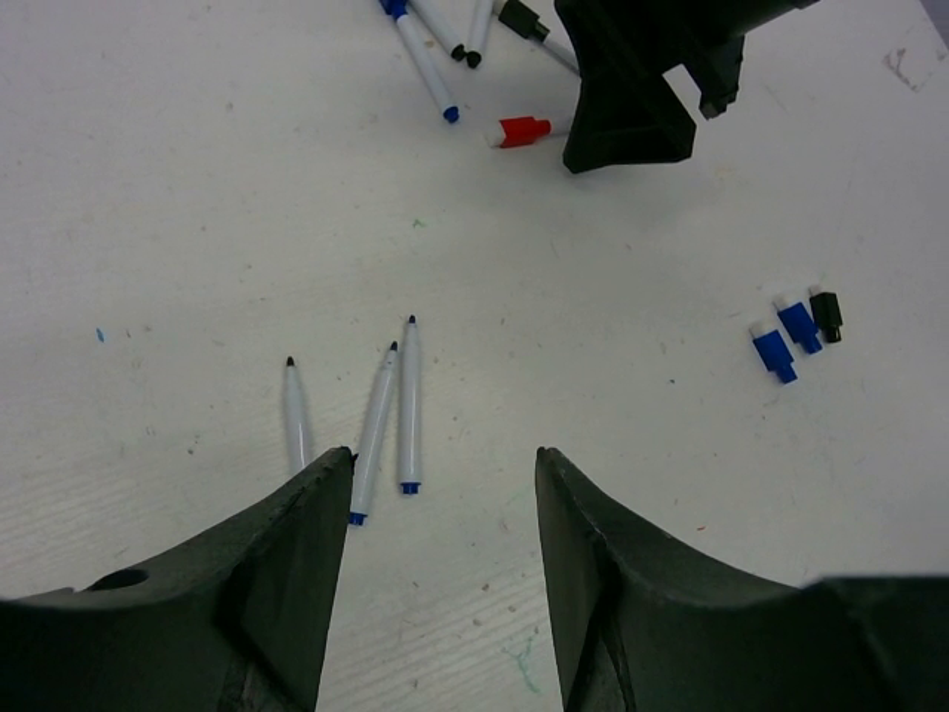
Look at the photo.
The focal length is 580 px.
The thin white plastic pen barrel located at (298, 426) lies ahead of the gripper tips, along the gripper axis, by 7.2 cm.
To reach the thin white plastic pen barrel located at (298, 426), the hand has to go left.
